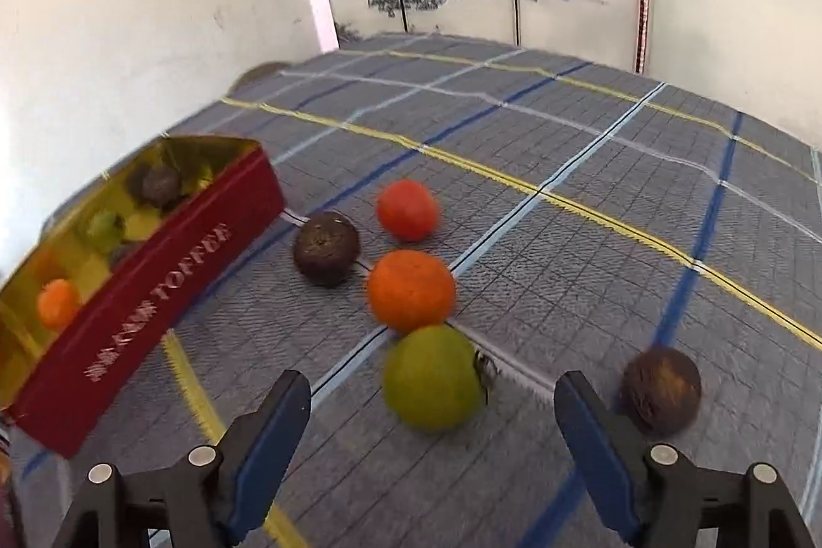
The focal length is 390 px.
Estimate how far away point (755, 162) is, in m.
0.244
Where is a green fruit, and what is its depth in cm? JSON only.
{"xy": [432, 378], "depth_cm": 12.1}
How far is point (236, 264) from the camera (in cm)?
21.8
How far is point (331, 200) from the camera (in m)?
0.251
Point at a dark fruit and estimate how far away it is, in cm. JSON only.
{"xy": [660, 378], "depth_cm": 11.7}
